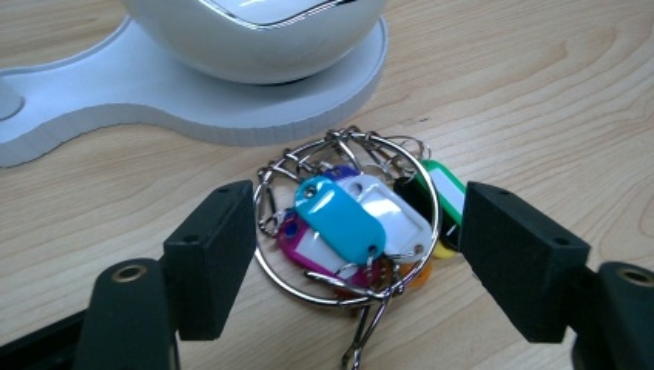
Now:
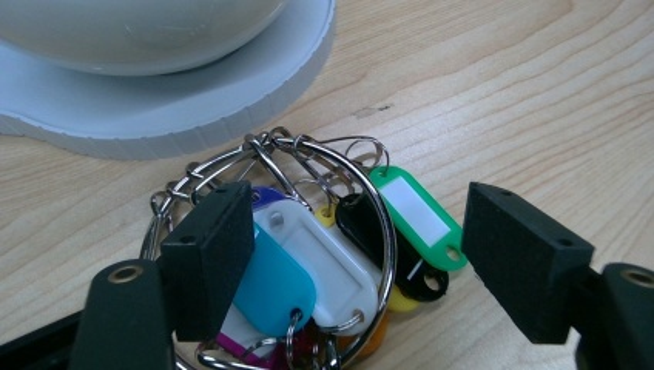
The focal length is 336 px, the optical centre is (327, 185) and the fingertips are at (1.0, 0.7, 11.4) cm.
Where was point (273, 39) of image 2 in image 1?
[345, 65]
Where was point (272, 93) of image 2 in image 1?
[344, 102]
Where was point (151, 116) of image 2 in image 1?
[258, 113]
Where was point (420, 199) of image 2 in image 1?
[453, 185]
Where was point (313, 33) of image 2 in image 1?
[373, 62]
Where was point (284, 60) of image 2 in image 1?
[352, 80]
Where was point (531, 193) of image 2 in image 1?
[535, 186]
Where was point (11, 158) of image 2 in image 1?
[147, 140]
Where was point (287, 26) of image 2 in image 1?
[355, 57]
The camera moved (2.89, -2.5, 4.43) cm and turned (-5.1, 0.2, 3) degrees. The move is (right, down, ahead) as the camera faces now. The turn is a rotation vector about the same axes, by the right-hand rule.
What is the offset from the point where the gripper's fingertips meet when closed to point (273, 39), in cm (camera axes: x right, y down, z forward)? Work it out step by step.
In image 1: (345, 65)
Lens distortion: small
Corrected for the turn = (345, 65) rotated by (5.1, -0.2, -3) degrees = (337, 29)
Shift in x = 337 - 273 = 64 px
Pixels from centre = 337 - 327 = 10 px
Depth = (focal length × move right - pixels from centre × move ahead) / shift = (336 × 2.89 - 10 × 4.43) / 64 = (971.04 - 44.3) / 64 = 926.74 / 64 = 14.5 cm
Right of the camera = (x - centre x) × depth / focal length = (273 - 327) × 14.5 / 336 = -2.3 cm
Down from the camera = (y - centre y) × depth / focal length = (39 - 185) × 14.5 / 336 = -6.3 cm
Offset = (right, down, depth) - fingertips = (-2.3, -6.3, 14.5) - (1.0, 0.7, 11.4) = (-3.3, -7.0, 3.1) cm
Between the fingers? no
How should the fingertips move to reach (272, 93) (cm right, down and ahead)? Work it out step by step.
In image 1: (344, 102)
Lens distortion: small
Corrected for the turn = (344, 102) rotated by (5.1, -0.2, -3) degrees = (338, 69)
Shift in x = 338 - 272 = 66 px
Pixels from centre = 338 - 327 = 11 px
Depth = (focal length × move right - pixels from centre × move ahead) / shift = (336 × 2.89 - 11 × 4.43) / 66 = (971.04 - 48.73) / 66 = 922.31 / 66 = 14.0 cm
Right of the camera = (x - centre x) × depth / focal length = (272 - 327) × 14.0 / 336 = -2.3 cm
Down from the camera = (y - centre y) × depth / focal length = (93 - 185) × 14.0 / 336 = -3.8 cm
Offset = (right, down, depth) - fingertips = (-2.3, -3.8, 14.0) - (1.0, 0.7, 11.4) = (-3.3, -4.5, 2.6) cm
Between the fingers? no
